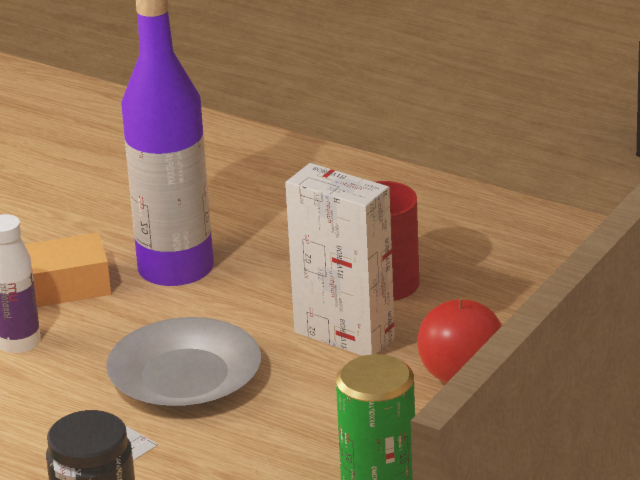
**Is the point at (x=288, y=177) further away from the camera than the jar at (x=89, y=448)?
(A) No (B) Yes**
B

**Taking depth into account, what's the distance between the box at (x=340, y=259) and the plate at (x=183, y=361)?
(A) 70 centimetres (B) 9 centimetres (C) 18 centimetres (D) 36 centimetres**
C

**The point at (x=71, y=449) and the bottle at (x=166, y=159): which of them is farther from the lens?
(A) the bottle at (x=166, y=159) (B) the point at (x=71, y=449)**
A

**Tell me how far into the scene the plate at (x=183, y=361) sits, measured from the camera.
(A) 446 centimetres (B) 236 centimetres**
B

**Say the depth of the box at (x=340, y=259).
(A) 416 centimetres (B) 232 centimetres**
B

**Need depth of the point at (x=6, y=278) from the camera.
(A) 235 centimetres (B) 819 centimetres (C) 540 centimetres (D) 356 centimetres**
A

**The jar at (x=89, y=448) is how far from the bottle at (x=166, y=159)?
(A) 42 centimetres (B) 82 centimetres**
A

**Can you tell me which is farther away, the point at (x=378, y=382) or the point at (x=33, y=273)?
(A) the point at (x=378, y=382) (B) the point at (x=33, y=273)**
B

